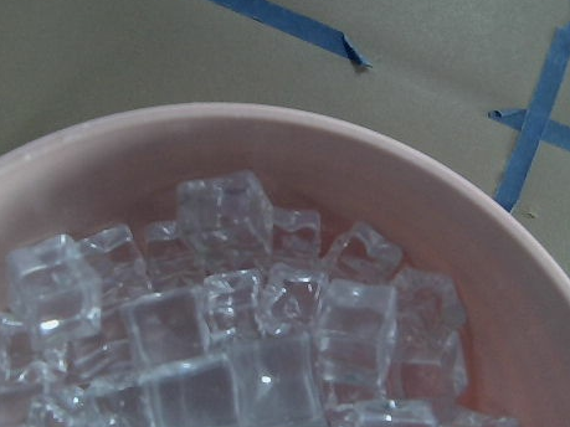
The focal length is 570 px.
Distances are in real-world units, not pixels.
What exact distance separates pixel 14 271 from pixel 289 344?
8.5 cm

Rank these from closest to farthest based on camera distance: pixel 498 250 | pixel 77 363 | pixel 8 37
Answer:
pixel 498 250 → pixel 77 363 → pixel 8 37

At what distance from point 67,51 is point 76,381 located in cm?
14.1

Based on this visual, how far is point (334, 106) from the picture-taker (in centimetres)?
24.7

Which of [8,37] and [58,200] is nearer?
[58,200]

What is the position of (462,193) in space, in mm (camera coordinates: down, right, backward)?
(-5, 46, -148)

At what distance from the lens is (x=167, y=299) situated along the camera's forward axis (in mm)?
177

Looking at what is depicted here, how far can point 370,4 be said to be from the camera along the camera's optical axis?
255mm

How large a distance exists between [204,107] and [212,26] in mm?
120

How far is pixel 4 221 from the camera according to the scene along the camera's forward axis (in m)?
0.152

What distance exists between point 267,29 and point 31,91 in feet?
0.340

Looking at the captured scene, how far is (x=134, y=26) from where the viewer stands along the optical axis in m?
0.246

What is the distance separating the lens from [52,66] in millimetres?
241

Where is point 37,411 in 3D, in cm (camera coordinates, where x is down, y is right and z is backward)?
(6.0, -7.5, -17.2)

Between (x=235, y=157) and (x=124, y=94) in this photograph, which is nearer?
(x=235, y=157)

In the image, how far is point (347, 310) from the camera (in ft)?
0.586

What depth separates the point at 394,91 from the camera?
25.0 centimetres

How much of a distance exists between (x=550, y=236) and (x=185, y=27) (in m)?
0.181

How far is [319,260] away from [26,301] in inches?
3.64

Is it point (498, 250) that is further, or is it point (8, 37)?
point (8, 37)

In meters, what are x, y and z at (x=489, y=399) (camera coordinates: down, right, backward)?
(0.061, 0.067, -0.188)

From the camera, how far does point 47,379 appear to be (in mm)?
175

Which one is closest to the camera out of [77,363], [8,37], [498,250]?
[498,250]
